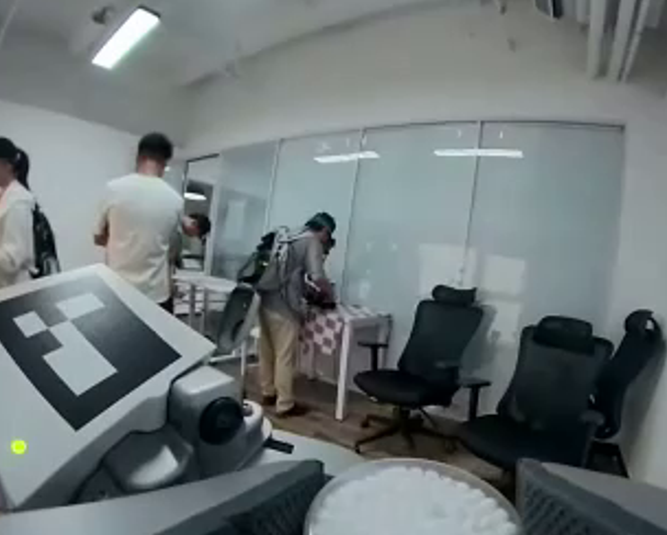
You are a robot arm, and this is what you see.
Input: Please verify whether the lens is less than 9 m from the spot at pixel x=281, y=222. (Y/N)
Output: Y
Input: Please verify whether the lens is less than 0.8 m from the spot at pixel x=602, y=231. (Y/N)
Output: N
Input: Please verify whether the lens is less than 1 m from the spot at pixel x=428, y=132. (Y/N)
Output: N
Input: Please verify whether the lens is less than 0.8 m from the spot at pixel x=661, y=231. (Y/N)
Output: N
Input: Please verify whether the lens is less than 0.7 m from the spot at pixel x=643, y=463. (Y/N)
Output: N
